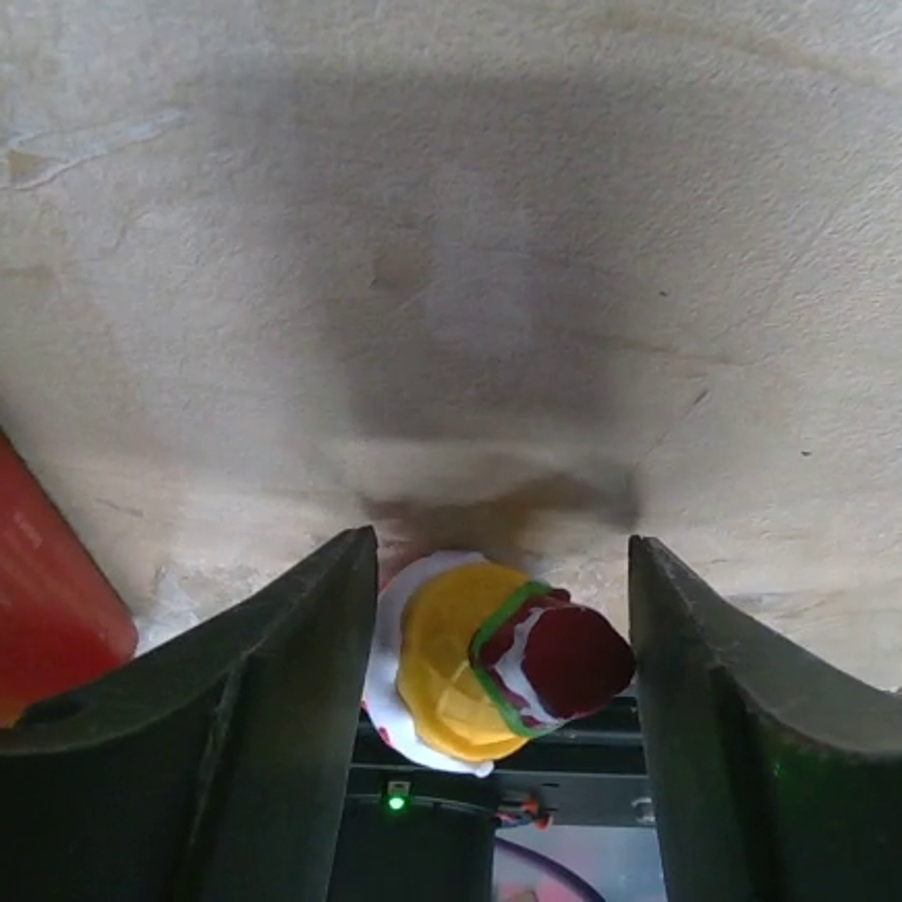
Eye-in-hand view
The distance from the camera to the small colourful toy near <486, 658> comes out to 5.1 in.
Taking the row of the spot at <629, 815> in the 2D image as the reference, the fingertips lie above it.
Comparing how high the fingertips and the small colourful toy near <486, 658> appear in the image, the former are higher.
